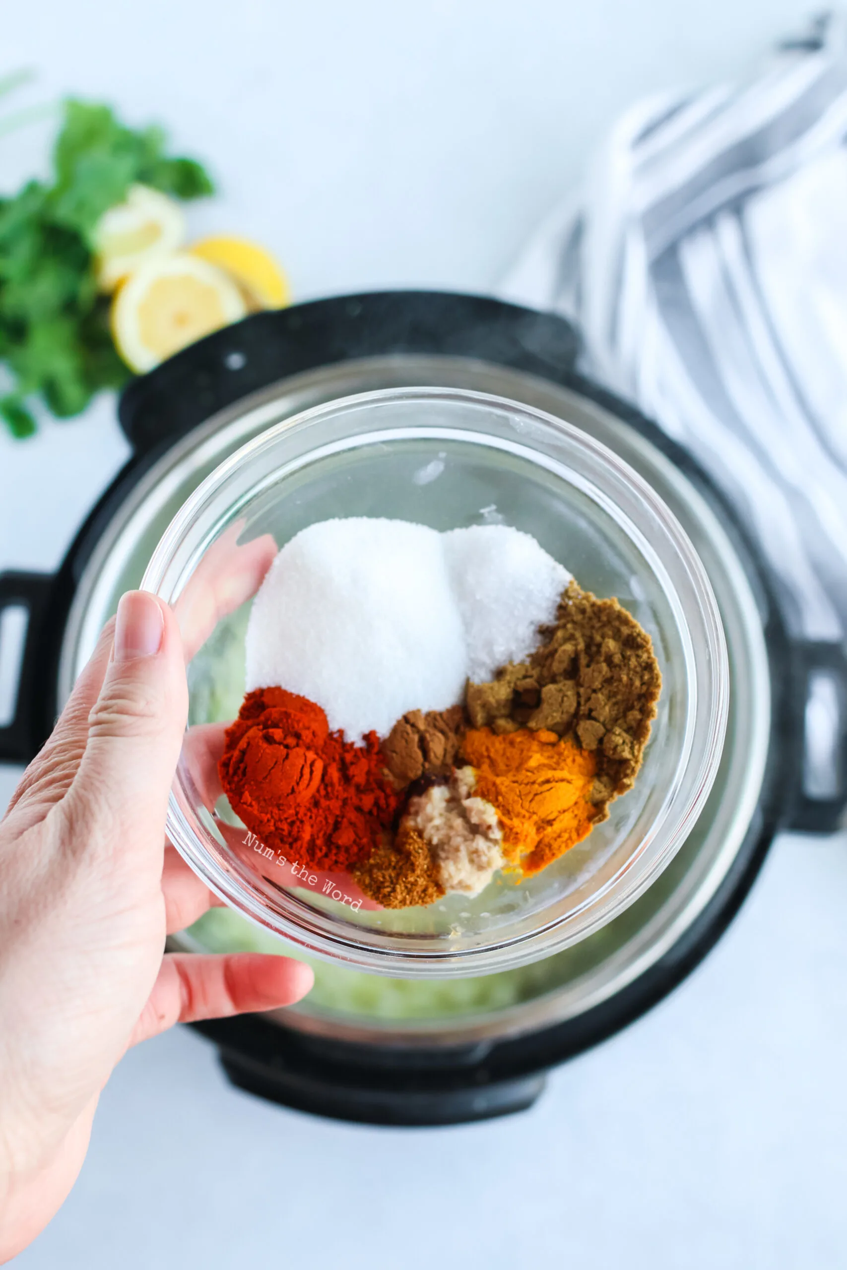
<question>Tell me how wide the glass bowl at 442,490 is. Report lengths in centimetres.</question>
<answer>Maybe 15.8 centimetres.</answer>
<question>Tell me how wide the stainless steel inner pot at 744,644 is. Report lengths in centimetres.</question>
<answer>Maybe 21.1 centimetres.</answer>
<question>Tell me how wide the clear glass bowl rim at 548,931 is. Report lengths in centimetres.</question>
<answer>Maybe 15.5 centimetres.</answer>
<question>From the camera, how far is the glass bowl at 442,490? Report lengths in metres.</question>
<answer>Close to 0.365 metres.</answer>
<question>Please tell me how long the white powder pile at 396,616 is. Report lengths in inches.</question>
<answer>It comes to about 3.6 inches.</answer>
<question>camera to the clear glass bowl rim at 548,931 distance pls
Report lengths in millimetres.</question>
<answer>Approximately 339 millimetres.</answer>
